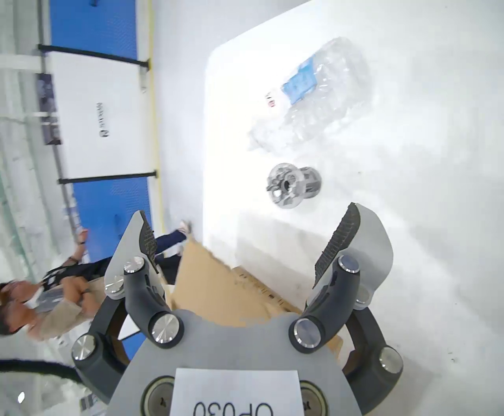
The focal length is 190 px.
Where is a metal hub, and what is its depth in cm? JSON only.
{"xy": [293, 184], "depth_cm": 21.9}
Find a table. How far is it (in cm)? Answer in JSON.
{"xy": [434, 158], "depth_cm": 15.5}
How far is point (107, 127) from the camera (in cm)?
233.3
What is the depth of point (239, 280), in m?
0.212
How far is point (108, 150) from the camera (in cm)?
239.7
